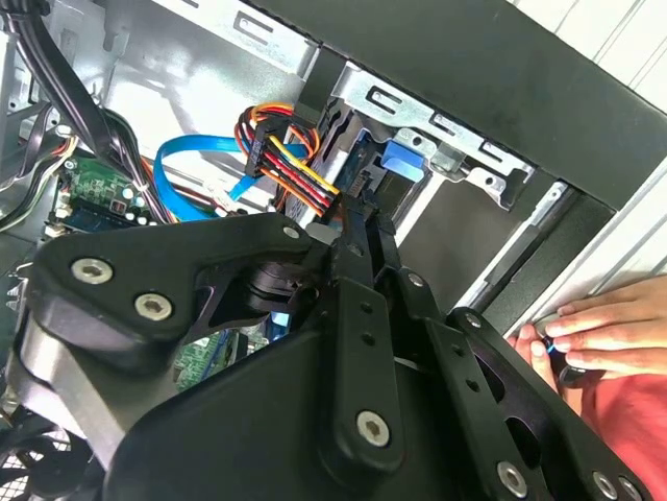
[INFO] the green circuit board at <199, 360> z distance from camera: 403 mm.
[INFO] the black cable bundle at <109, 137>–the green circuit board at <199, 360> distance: 260 mm.
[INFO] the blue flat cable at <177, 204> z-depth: 148 mm.
